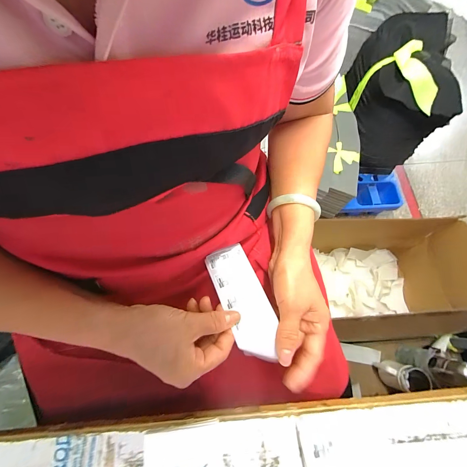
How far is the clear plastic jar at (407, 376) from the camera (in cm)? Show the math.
Endpoints: (376, 371), (432, 385)
Real size: about 17.4 cm
Apparent size = sqrt((432 - 376)^2 + (385 - 371)^2) = 58 px
Focal length: about 230 px
Distance from the camera = focal length * real size / apparent size = 230 * 17.4 / 58 = 69.0 cm
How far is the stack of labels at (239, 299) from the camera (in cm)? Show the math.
Endpoints: (227, 247), (272, 362)
Real size: about 14.6 cm
Apparent size = sqrt((272 - 227)^2 + (362 - 247)^2) = 123 px
Distance from the camera = focal length * real size / apparent size = 230 * 14.6 / 123 = 27.3 cm
